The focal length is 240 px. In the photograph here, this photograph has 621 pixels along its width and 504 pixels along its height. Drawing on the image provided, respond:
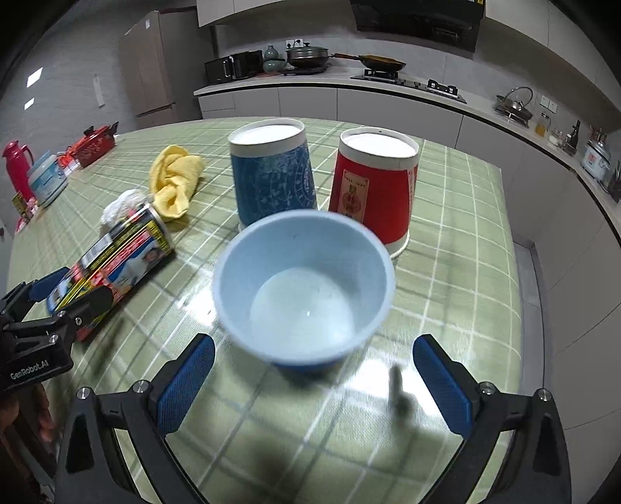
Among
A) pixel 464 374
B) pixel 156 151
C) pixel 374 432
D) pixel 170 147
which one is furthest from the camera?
pixel 156 151

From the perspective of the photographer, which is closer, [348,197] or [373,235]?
[373,235]

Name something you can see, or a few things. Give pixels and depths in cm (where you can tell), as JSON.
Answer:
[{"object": "red flask", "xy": [16, 166]}, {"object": "small blue cup", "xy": [303, 286], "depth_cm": 14.6}, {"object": "upturned blue paper cup", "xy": [272, 175], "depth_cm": 13.8}, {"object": "can", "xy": [121, 256], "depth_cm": 13.7}, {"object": "tub", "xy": [47, 178]}]

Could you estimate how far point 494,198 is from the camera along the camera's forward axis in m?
0.221

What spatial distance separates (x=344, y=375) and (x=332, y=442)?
0.039 metres

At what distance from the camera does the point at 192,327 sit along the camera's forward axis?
14.1 centimetres

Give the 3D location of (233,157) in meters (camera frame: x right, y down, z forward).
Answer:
(-0.051, -0.070, 0.136)

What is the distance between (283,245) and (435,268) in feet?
0.370

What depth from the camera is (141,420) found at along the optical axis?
1.83 inches

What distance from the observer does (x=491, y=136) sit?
0.905 meters

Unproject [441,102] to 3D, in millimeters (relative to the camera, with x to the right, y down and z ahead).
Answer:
(705, -899, 933)

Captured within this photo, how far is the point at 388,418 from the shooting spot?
4.07 inches

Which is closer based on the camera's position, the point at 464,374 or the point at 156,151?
the point at 464,374

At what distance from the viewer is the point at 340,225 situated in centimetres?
12.6

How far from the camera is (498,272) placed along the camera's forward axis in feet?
0.509

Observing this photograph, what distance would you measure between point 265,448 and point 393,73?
1.807m

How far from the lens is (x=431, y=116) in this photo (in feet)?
3.359

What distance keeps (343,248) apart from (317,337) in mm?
52
